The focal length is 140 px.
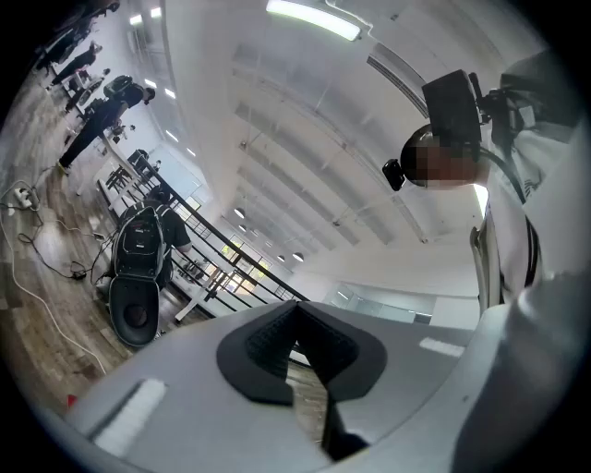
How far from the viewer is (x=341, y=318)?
0.08 meters

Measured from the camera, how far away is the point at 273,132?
2.87m

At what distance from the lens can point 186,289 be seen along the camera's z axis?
162.3 centimetres

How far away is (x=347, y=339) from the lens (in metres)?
0.06

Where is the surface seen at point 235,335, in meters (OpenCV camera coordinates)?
(-0.031, 0.053, 0.060)

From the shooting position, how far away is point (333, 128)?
2.10 m

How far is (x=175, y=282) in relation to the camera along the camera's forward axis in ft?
5.18

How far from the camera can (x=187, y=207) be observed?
6.048 ft

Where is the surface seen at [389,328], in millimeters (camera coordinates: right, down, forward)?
(54, 53, 61)

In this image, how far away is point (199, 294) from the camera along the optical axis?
4.417 feet

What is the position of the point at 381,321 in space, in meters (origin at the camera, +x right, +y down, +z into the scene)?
(0.053, 0.052, 0.068)

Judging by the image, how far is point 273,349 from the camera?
7.4 centimetres
